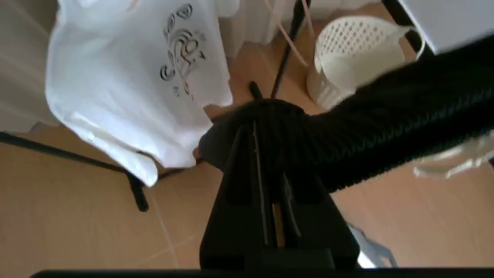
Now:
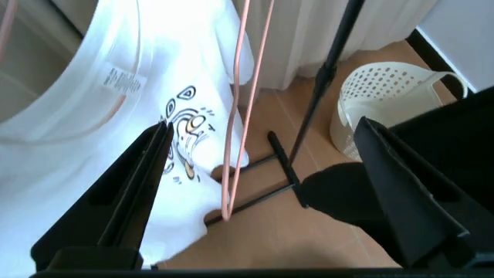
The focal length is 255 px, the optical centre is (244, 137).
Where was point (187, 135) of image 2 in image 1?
[181, 59]
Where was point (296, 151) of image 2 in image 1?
[275, 95]
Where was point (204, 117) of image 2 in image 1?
[196, 43]
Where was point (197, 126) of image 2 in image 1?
[190, 51]
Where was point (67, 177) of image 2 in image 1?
[104, 45]
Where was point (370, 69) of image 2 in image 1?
[346, 23]
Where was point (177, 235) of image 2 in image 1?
[173, 147]
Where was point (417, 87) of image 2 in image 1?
[385, 43]
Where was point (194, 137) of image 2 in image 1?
[187, 63]
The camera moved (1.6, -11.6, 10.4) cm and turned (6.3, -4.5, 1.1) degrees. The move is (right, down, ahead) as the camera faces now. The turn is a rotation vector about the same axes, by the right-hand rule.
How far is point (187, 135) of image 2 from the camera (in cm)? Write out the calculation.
Same point in image 1: (181, 59)
Lens distortion: small
Without the rotation = (181, 59) rotated by (-6.3, 4.5, -1.1) degrees = (202, 91)
Shift in y = 91 − 135 = -44 px
Pixels from centre = 91 − 137 = -46 px
Depth = (focal length × move down − pixels from centre × move ahead) ÷ shift = (255 × (-11.6) − (-46) × 10.4) ÷ (-44) = (-2958 − (-478.4)) ÷ (-44) = -2479.6 ÷ (-44) = 56.4 cm
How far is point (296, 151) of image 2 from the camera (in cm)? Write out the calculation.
Same point in image 1: (275, 95)
Lens distortion: small
Without the rotation = (275, 95) rotated by (-6.3, 4.5, -1.1) degrees = (295, 122)
Shift in y = 122 − 151 = -29 px
Pixels from centre = 122 − 137 = -15 px
Depth = (focal length × move down − pixels from centre × move ahead) ÷ shift = (255 × (-11.6) − (-15) × 10.4) ÷ (-29) = (-2958 − (-156)) ÷ (-29) = -2802 ÷ (-29) = 96.6 cm
